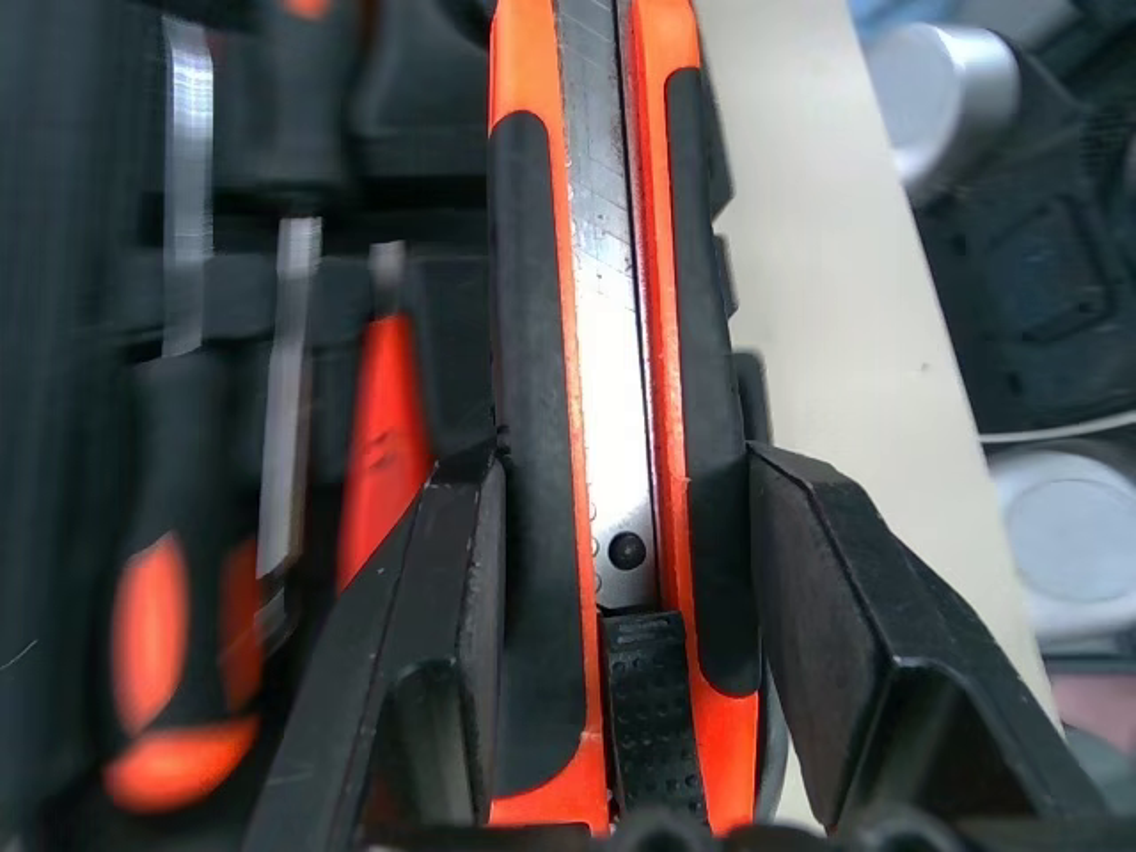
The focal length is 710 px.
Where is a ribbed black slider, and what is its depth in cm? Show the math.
Location: (646, 709)
Opposite edges: (607, 721), (690, 715)
Size in the image = √((690 - 607)² + (721 - 715)²) = 83 px
True size ≈ 1.1 cm
Depth = focal length · true size / size in the image = 710 · 1.1 / 83 = 9.4 cm
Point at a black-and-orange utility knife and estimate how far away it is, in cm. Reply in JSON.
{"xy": [615, 355], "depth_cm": 11.0}
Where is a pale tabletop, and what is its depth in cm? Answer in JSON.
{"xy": [835, 300], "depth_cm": 18.9}
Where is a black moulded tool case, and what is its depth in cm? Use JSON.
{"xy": [416, 107], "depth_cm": 16.4}
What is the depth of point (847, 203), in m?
0.198
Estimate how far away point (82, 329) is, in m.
0.139
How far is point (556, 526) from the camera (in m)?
0.095
